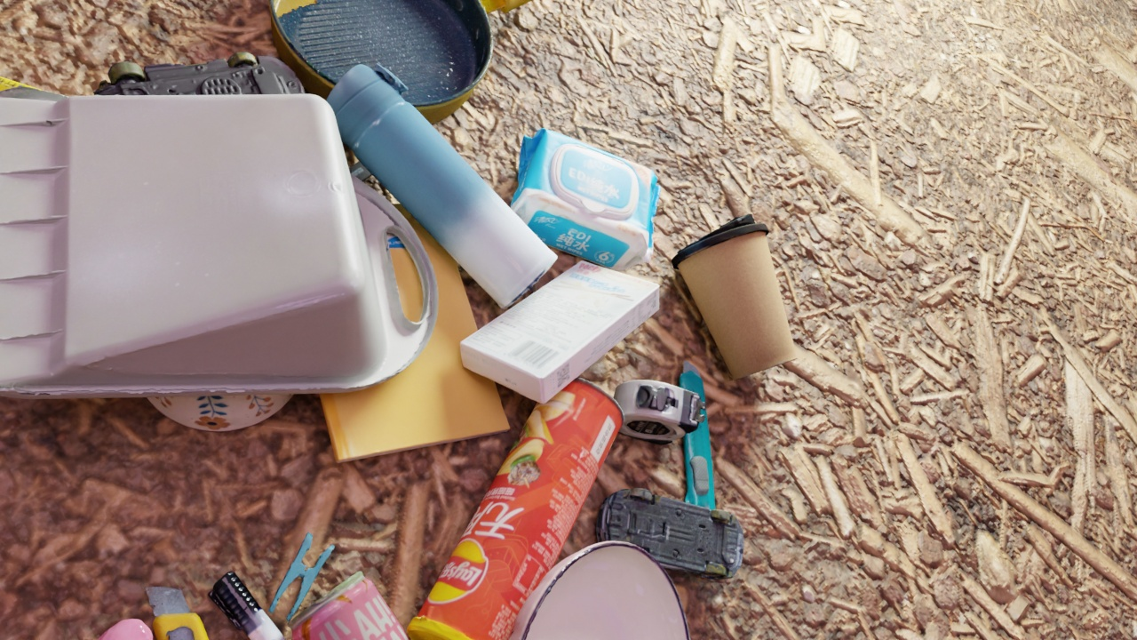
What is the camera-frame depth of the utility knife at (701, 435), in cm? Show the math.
Opposite edges: (692, 365), (701, 506)
Real span parallel to the image plane ≈ 12.2 cm
Span in the image = √((701 − 692)² + (506 − 365)²) = 141 px
Focal length ≈ 820 px
Distance from the camera = focal length × real span / span in the image = 820 × 12.2 / 141 = 71.0 cm
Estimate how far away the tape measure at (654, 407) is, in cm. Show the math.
Opposite edges: (614, 398), (704, 412)
Real span parallel to the image plane ≈ 7.5 cm
Span in the image = √((704 − 614)² + (412 − 398)²) = 91 px
Distance from the camera = focal length × real span / span in the image = 820 × 7.5 / 91 = 67.6 cm
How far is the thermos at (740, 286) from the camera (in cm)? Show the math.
Opposite edges: (711, 232), (781, 363)
Real span parallel to the image plane ≈ 13.7 cm
Span in the image = √((781 − 711)² + (363 − 232)²) = 149 px
Distance from the camera = focal length × real span / span in the image = 820 × 13.7 / 149 = 75.4 cm
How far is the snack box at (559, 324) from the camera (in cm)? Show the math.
Opposite edges: (492, 381), (643, 277)
Real span parallel to the image plane ≈ 14.7 cm
Span in the image = √((643 − 492)² + (381 − 277)²) = 183 px
Distance from the camera = focal length × real span / span in the image = 820 × 14.7 / 183 = 65.9 cm
